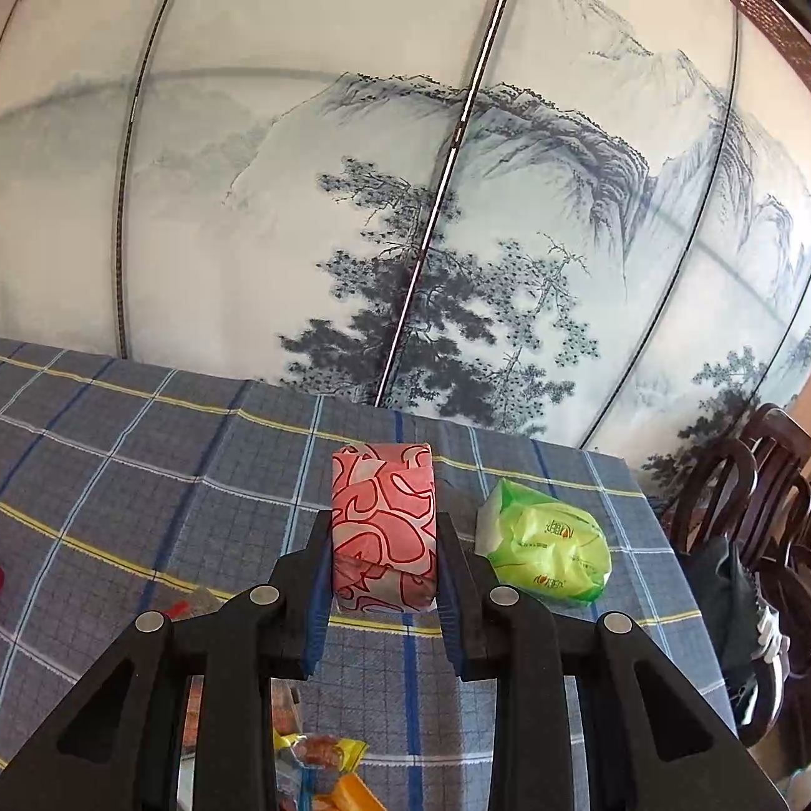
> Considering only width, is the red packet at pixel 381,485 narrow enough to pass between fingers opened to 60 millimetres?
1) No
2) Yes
2) Yes
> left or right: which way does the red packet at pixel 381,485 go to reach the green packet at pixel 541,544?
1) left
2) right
2) right
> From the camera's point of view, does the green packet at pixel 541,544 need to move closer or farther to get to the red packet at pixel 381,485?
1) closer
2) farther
1) closer
